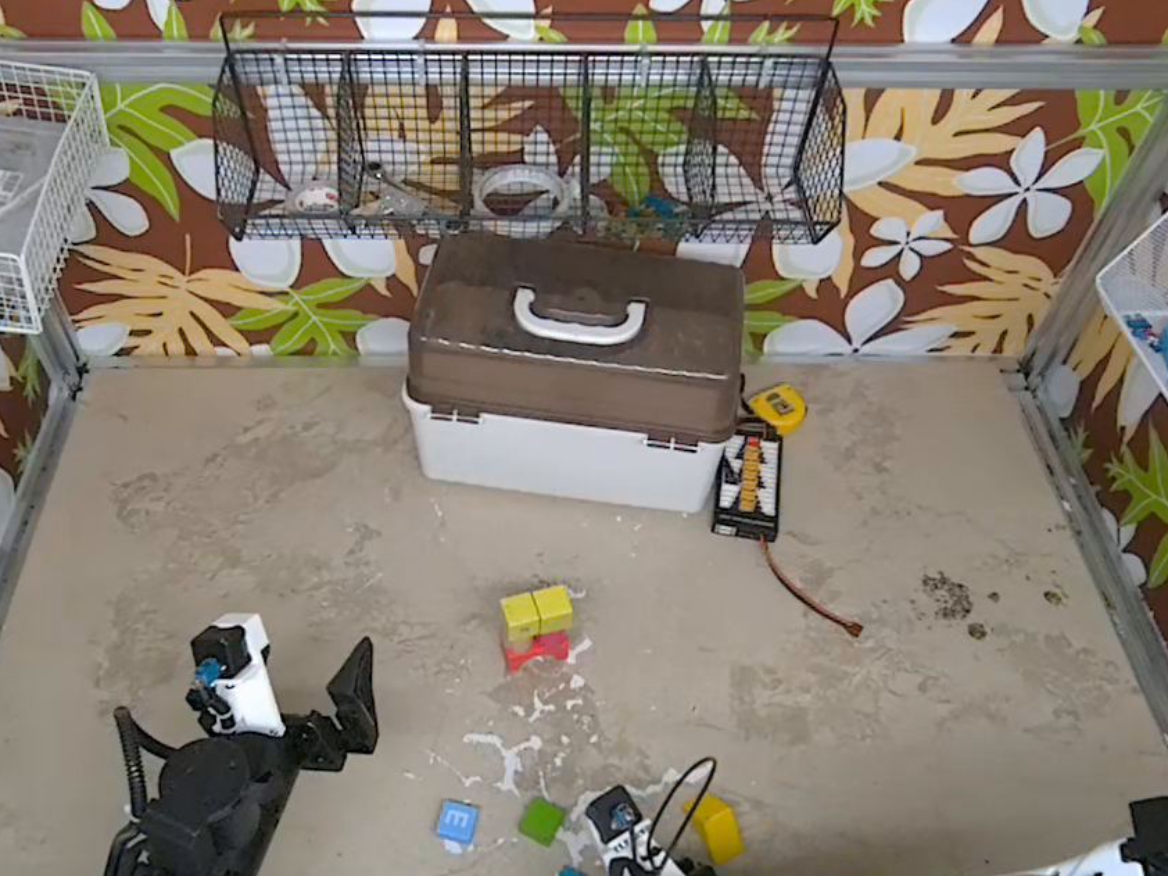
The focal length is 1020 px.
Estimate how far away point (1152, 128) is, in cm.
101.7
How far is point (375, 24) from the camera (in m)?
0.937
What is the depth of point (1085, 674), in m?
0.976
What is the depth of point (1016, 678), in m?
0.972
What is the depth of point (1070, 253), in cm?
114.9
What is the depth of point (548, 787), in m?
0.902
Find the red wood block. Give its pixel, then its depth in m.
(543, 644), 0.949 m
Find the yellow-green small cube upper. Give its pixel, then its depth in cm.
(554, 607), 91.9 cm
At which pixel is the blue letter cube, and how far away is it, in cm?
(457, 818), 86.9 cm
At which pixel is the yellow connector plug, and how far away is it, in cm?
(780, 406), 116.0 cm
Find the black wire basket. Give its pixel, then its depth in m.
(351, 124), 0.983 m
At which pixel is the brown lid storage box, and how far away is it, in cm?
(595, 372), 93.5 cm
